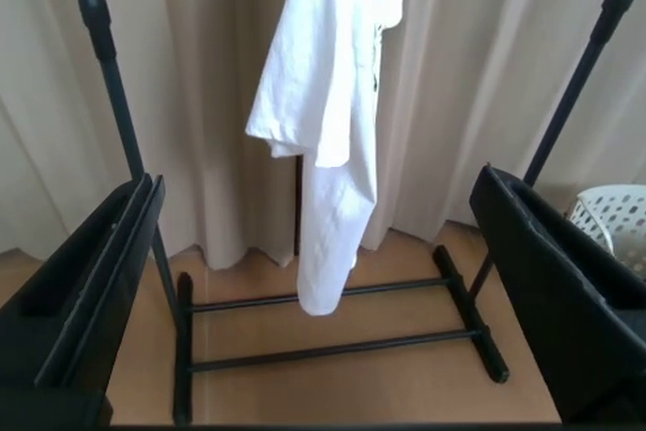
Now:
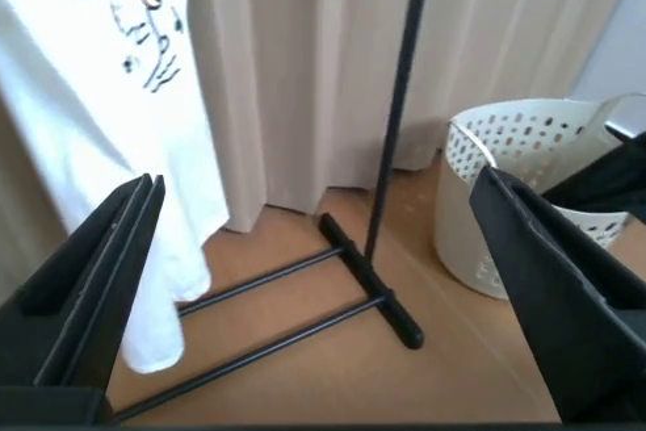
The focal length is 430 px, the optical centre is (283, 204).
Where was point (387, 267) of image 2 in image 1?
[489, 306]
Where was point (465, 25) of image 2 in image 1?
[619, 107]
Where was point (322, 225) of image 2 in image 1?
[436, 255]
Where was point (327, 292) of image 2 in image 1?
[429, 313]
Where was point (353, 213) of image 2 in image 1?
[468, 250]
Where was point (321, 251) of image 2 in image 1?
[431, 278]
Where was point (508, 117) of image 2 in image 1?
[645, 200]
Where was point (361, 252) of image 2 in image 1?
[467, 288]
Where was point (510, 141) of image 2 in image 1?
[641, 222]
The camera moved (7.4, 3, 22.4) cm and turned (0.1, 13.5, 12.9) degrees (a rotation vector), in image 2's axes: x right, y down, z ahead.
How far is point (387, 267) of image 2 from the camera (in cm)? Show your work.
In image 1: (489, 306)
Lens distortion: small
Corrected for the turn = (489, 306) rotated by (-0.1, -13.5, -12.9) degrees = (392, 265)
Disparity in x = 392 - 387 = 5 px, too small to triangulate
Estimated depth ≈ 106.9 cm
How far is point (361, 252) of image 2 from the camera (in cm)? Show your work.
In image 1: (467, 288)
Lens distortion: small
Corrected for the turn = (467, 288) rotated by (-0.1, -13.5, -12.9) degrees = (370, 253)
Disparity in x = 370 - 361 = 9 px, too small to triangulate
Estimated depth ≈ 111.0 cm
